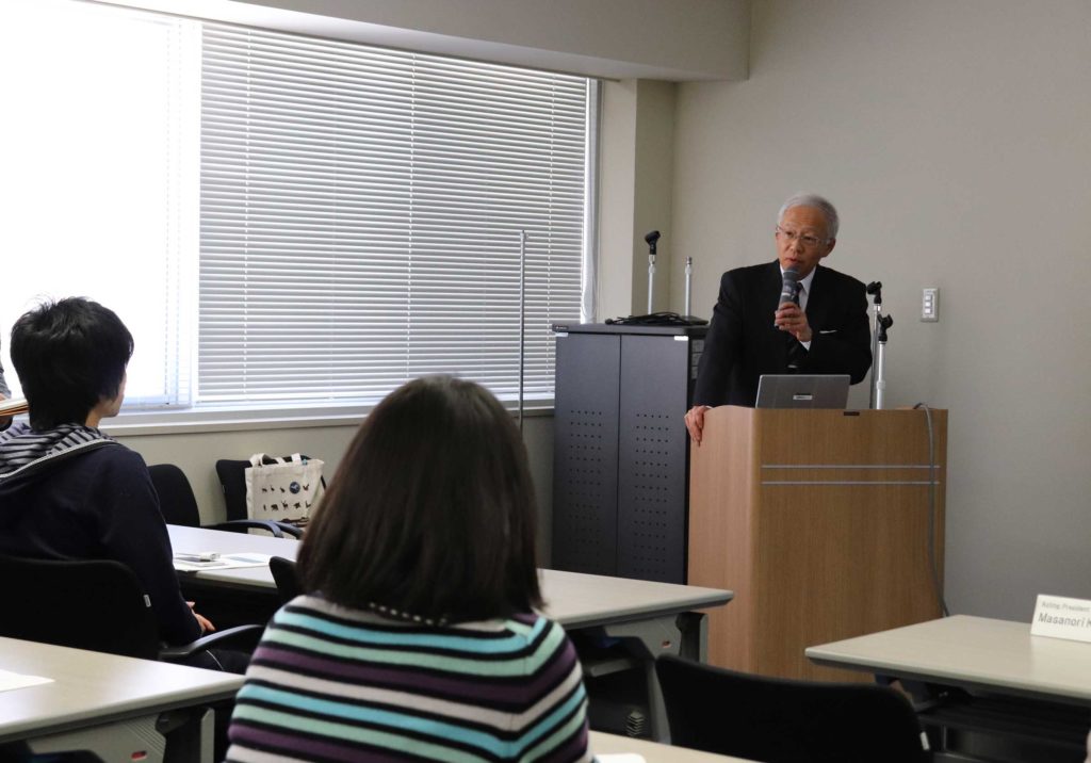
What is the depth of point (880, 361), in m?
5.605
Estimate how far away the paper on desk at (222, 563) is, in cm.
356.6
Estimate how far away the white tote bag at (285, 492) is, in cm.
552.7
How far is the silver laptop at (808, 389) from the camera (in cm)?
444.5
